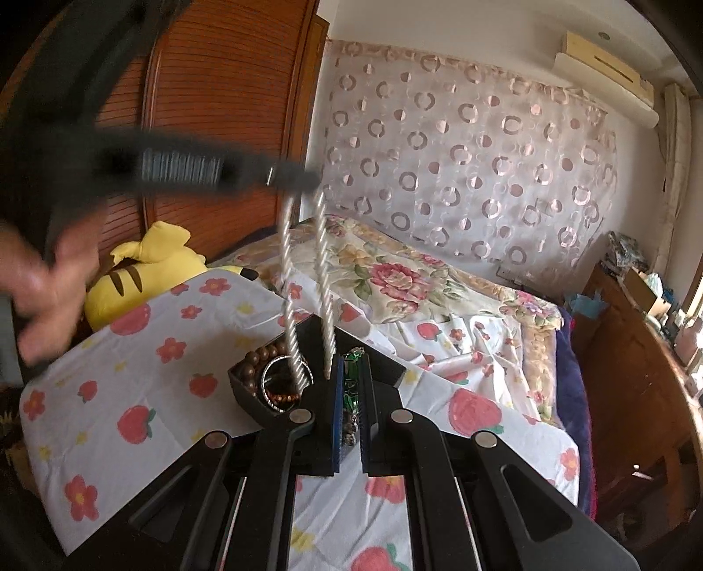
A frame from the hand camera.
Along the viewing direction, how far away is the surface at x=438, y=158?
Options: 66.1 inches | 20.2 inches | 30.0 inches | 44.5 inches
66.1 inches
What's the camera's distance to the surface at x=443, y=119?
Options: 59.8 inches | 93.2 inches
59.8 inches
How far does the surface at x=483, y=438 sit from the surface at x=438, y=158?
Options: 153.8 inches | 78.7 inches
78.7 inches
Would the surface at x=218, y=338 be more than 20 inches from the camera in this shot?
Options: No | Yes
No
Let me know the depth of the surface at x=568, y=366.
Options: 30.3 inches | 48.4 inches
30.3 inches
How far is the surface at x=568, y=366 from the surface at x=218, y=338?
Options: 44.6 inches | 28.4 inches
44.6 inches
